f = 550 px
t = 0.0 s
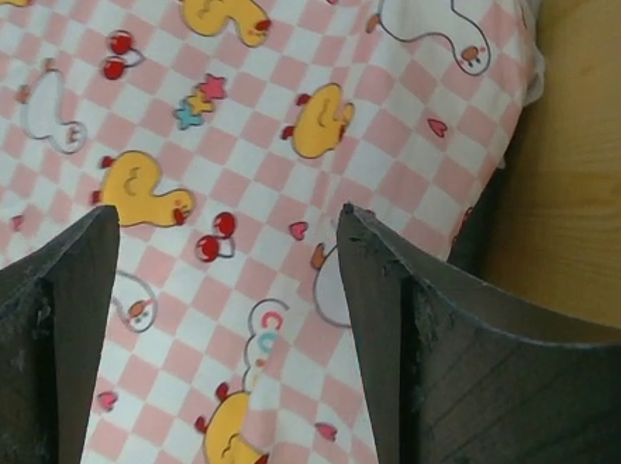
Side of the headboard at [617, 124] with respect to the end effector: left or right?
Right, as far as I can tell.
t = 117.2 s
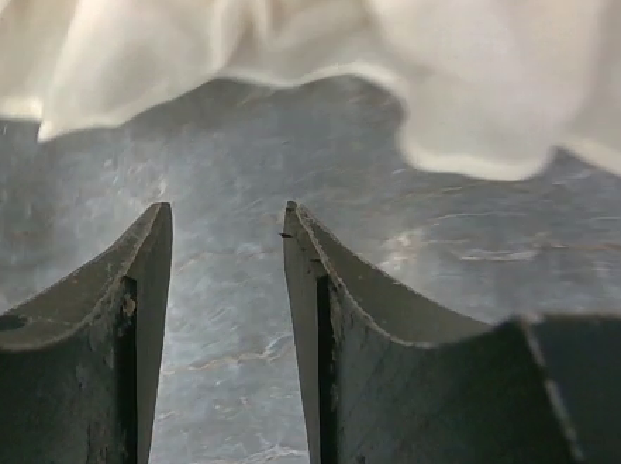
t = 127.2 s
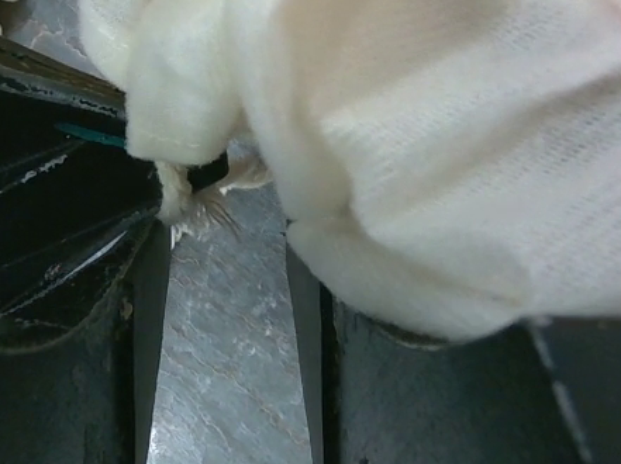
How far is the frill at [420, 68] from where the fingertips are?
Looks like 9.7 cm.
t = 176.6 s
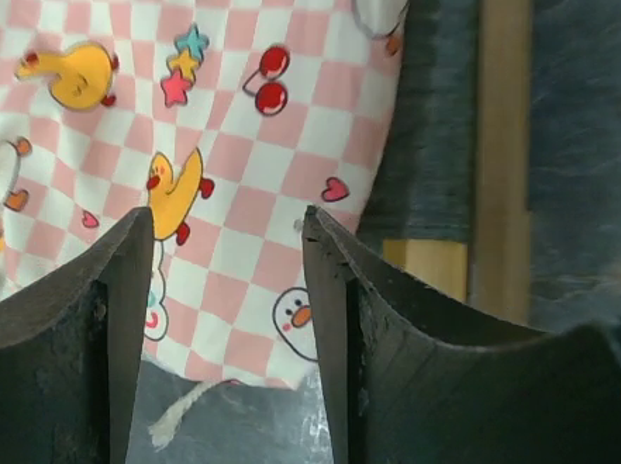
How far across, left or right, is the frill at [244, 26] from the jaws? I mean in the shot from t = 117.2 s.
Estimate: 0.6 cm right.
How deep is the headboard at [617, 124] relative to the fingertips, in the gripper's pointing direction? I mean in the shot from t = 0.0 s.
4.8 cm.
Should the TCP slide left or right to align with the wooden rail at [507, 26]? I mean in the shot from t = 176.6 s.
From what I can see, right.
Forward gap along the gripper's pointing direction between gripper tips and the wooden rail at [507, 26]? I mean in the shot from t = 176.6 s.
Close to 5.3 cm.
